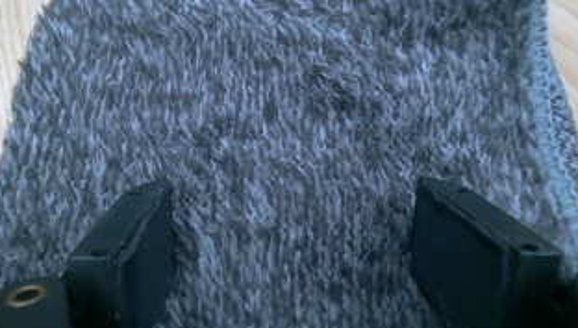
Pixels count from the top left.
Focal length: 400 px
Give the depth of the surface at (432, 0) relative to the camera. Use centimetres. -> ~13.5 centimetres.
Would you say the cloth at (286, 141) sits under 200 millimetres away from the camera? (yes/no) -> Yes.
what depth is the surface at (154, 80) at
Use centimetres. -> ~12.1 centimetres.
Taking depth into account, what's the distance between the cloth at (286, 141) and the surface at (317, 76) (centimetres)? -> ~2.6 centimetres.
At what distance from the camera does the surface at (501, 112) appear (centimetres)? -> ~11.8 centimetres.
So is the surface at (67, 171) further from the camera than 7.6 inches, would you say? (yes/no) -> No.
